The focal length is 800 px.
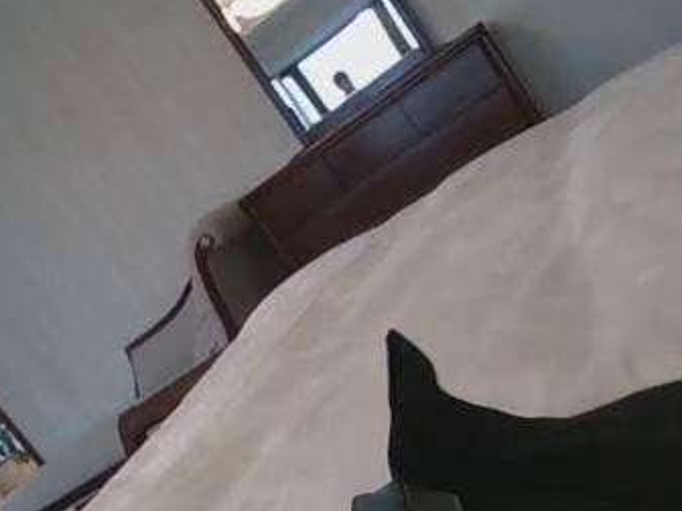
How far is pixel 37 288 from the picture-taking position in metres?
4.11

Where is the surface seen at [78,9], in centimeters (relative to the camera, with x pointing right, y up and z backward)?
(-116.7, 109.2, -367.0)

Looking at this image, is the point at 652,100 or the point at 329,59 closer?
the point at 652,100

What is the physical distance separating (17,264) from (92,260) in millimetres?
428

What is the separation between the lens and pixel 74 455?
3.79m

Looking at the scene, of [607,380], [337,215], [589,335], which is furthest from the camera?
[337,215]

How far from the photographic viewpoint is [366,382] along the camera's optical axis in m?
0.59

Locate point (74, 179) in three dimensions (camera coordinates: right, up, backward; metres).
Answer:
(-1.279, 0.359, -3.898)

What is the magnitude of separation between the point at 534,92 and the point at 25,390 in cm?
303.2

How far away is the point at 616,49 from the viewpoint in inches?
125.94

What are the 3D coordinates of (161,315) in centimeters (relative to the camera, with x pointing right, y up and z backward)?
(-89.2, -30.4, -398.6)

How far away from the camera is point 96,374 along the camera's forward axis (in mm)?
4166

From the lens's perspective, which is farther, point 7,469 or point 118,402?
point 7,469

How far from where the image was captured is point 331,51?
11.295 ft

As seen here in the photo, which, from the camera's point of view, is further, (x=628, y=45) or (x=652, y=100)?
(x=628, y=45)

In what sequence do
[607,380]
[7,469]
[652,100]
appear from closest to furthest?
[607,380] < [652,100] < [7,469]

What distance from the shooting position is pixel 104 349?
4116 millimetres

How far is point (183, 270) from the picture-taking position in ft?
12.74

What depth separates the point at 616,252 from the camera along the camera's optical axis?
0.50 m

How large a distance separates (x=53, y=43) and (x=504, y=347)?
3.69m

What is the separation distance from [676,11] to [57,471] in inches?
131.34

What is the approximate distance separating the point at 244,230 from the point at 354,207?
46.3 cm

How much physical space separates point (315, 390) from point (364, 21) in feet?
9.61
